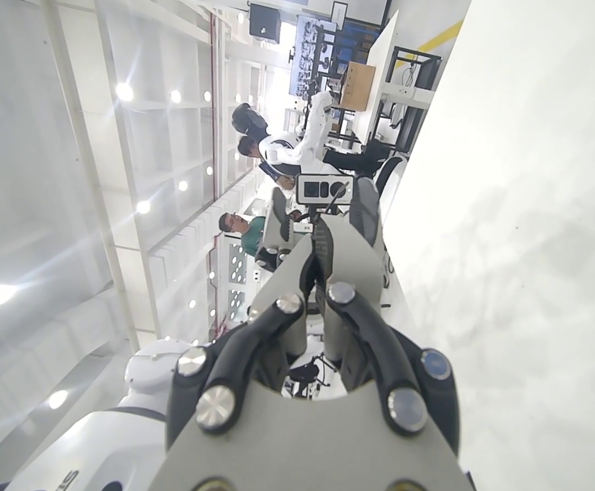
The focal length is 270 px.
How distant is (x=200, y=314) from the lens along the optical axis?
5563 mm

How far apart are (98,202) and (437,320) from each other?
4.407m

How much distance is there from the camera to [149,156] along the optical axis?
4.160 m

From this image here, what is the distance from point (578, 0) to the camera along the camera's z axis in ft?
0.588

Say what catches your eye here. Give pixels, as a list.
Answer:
- tie (337,196)

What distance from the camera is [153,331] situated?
14.197 ft

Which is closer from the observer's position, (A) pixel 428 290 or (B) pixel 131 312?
(A) pixel 428 290

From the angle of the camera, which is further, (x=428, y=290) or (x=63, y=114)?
(x=63, y=114)

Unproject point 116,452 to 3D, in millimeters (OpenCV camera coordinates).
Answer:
(-241, 279, 363)

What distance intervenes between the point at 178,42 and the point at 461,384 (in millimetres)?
5554

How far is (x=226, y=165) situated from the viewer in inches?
218.96

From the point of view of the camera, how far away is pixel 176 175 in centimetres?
454.7

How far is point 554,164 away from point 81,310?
4.803m

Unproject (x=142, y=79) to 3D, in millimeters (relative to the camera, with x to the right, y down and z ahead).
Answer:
(-2234, -2429, 3767)

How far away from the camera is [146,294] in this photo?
4.104 meters

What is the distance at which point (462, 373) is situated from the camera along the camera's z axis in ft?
0.798

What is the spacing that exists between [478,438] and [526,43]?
1.292 ft

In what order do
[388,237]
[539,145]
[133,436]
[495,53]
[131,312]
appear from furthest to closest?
[131,312], [388,237], [133,436], [495,53], [539,145]
